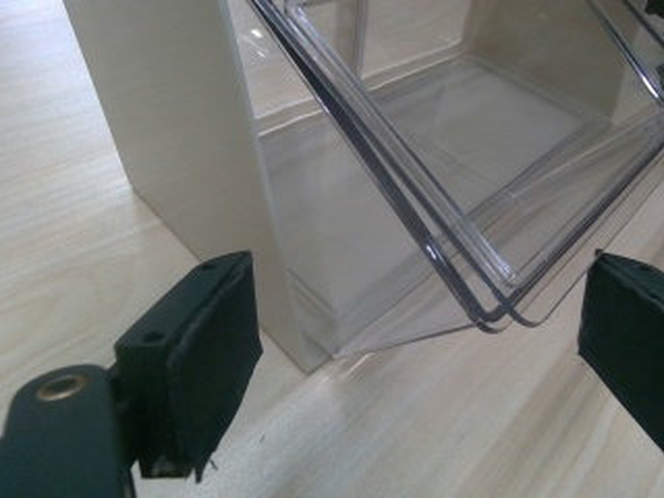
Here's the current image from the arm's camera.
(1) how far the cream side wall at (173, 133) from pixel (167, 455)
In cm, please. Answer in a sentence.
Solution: The distance separating the cream side wall at (173, 133) and pixel (167, 455) is roughly 10.1 cm.
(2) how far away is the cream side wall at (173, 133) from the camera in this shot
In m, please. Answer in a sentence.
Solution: The distance from the camera to the cream side wall at (173, 133) is 0.142 m.
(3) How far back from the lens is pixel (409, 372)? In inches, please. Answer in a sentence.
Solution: Pixel (409, 372) appears at a camera distance of 6.3 in.
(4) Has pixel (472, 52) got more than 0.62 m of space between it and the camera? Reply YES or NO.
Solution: NO
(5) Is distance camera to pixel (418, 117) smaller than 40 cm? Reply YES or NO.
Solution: YES
